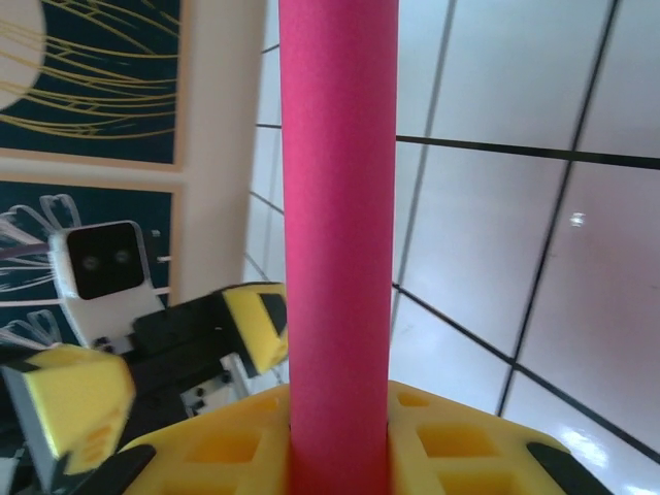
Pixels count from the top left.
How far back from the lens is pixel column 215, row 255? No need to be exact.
67 cm
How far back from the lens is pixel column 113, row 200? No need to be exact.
60 cm
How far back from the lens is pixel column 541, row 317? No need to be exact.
18 cm
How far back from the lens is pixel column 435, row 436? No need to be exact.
7 cm
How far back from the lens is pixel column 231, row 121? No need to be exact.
62 cm
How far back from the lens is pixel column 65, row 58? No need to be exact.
53 cm
